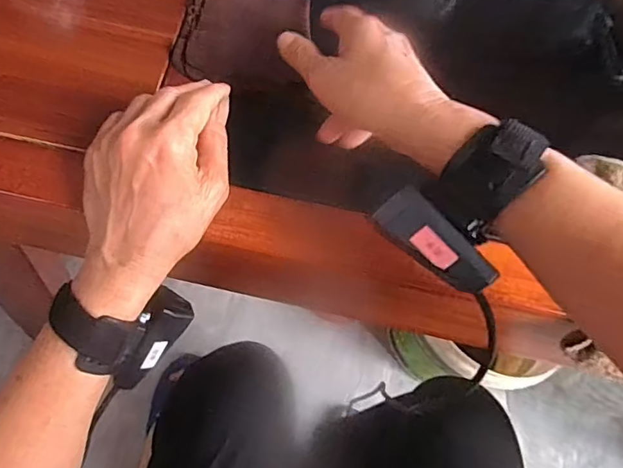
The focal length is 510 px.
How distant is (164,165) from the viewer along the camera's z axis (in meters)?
0.29

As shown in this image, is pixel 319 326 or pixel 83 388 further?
pixel 319 326

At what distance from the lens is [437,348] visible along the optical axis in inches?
37.09

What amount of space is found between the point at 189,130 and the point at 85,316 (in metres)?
0.13

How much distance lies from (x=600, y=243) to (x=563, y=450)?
0.98 meters

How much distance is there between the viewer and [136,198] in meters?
0.29

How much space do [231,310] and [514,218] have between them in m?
0.83

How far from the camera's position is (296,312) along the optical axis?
104.9 cm

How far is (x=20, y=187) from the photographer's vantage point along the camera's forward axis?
456mm

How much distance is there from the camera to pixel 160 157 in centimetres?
28.7

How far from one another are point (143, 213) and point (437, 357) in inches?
29.24

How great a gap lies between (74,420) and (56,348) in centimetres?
4.5

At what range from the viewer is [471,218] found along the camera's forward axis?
0.31 m

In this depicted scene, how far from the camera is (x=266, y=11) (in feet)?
1.44

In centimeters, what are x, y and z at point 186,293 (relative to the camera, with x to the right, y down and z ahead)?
(-26.9, 12.1, 106.6)

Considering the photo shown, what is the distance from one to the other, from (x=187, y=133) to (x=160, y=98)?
1.55 inches

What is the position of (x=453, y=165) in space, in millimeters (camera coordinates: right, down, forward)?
(75, -39, 297)

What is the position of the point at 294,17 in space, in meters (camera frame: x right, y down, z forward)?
(-0.017, -0.199, 0.447)

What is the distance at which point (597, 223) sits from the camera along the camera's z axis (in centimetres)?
26.7

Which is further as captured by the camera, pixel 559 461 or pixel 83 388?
pixel 559 461
